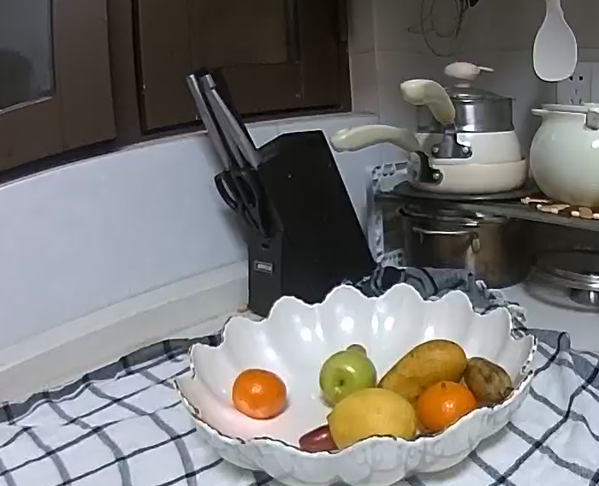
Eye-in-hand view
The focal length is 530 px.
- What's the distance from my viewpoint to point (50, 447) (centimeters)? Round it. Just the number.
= 45
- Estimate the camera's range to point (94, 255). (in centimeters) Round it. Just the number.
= 64
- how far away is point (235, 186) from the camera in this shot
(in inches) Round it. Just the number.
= 25
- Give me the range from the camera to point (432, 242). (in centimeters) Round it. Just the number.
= 71
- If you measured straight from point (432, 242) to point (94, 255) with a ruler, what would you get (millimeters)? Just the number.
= 447
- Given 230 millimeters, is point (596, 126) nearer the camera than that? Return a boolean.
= false
